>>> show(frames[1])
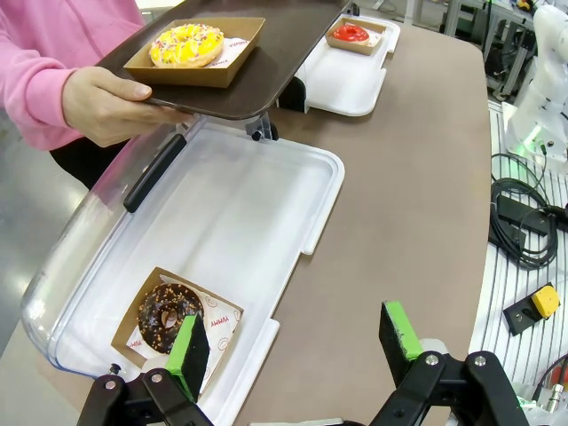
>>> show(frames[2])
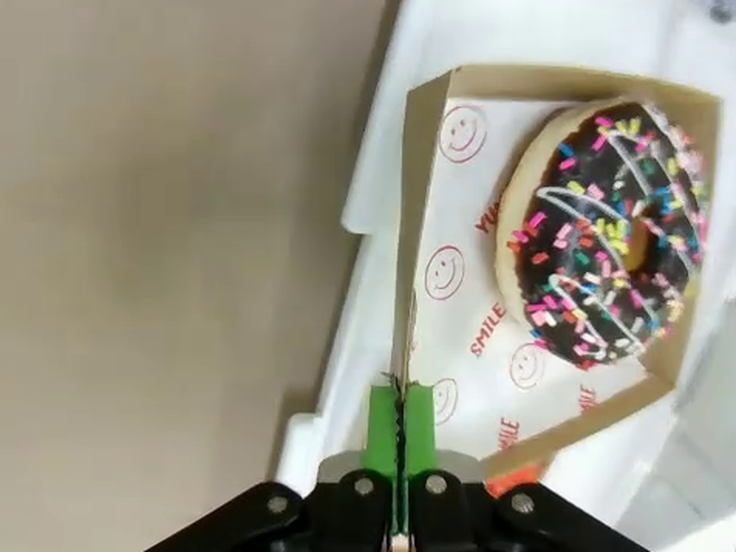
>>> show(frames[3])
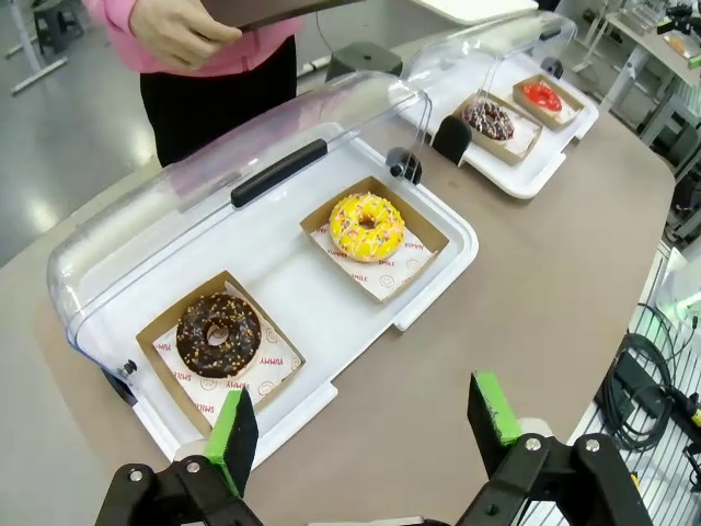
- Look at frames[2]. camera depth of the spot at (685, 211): 16.4cm
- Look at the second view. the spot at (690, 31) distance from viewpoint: 27.0cm
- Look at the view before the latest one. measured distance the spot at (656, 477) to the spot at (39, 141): 48.5cm
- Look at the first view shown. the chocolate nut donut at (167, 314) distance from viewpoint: 38.3cm
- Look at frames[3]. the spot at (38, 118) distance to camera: 174.7cm
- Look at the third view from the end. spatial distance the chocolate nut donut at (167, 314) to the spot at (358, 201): 32.4cm
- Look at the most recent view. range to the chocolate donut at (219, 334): 40.5cm
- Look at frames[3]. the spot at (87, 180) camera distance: 155.9cm
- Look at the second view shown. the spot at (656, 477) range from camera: 40.5cm
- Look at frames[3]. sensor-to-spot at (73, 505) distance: 32.5cm
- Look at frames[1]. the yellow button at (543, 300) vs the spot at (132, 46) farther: The yellow button at (543, 300)
